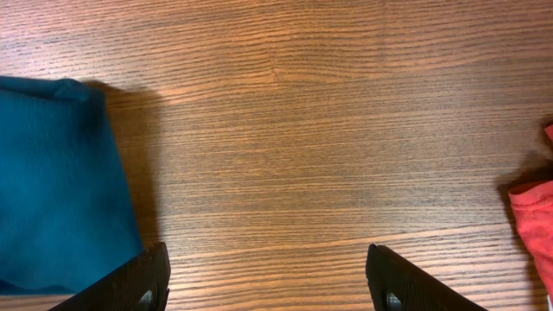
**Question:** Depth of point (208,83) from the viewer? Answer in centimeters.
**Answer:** about 19.5 cm

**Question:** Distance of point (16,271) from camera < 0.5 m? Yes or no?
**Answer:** yes

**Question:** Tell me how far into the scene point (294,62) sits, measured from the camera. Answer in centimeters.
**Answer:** about 19.1 cm

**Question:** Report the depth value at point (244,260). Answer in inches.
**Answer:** about 8.7 in

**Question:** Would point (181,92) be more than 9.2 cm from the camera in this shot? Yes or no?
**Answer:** yes

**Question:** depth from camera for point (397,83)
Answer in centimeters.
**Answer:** about 19.2 cm

